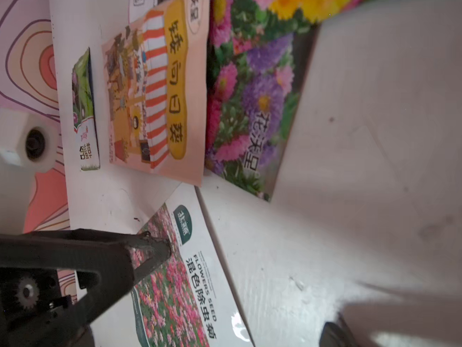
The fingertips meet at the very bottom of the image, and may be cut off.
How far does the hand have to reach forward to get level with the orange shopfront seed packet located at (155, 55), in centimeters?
About 14.5 centimeters.

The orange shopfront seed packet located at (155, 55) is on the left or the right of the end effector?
I'd say left.

